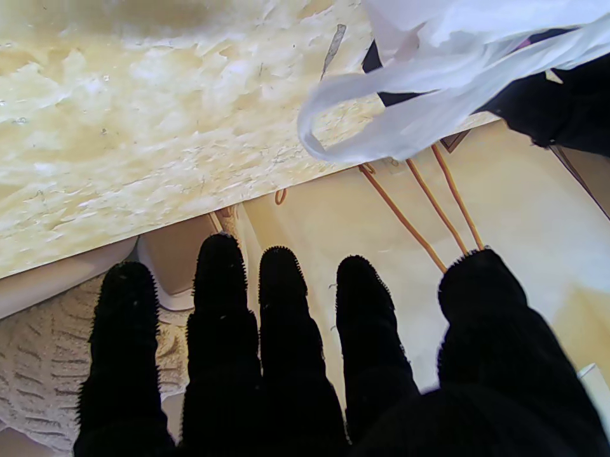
The vector from the surface at column 40, row 320 to the surface at column 201, row 103 has a length of 28.5cm.
The vector from the surface at column 112, row 65 to the surface at column 169, row 310 has a length of 27.8cm.
Straight-line distance, the surface at column 582, row 370 to the surface at column 491, row 138: 42.7cm.
The camera sees the surface at column 582, row 370 at a depth of 51.8cm.
Checking the surface at column 491, row 138 against the surface at column 40, row 320, the one with less depth is the surface at column 40, row 320.
From the viewpoint of this photo, the surface at column 112, row 65 is 20.0cm away.
The estimated depth of the surface at column 169, row 310 from the camera is 40.2cm.
The surface at column 107, row 240 lies at roughly 41.0cm from the camera.
